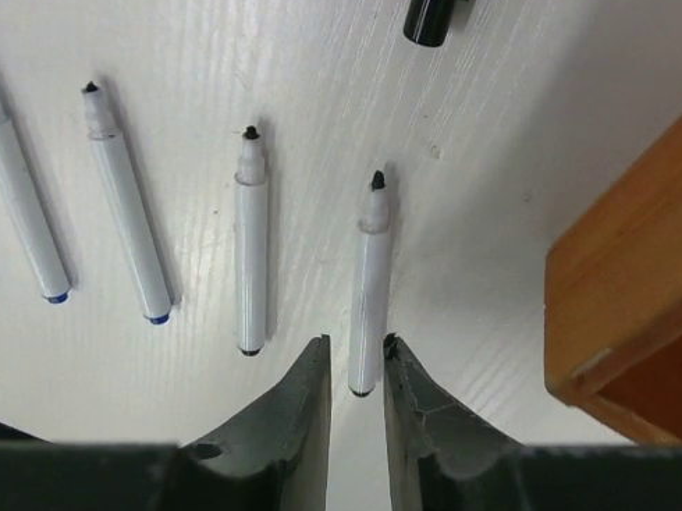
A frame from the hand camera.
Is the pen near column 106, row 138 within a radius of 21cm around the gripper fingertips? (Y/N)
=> Y.
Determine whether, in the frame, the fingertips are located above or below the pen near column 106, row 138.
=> Below.
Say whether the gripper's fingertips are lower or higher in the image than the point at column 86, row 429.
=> Higher.
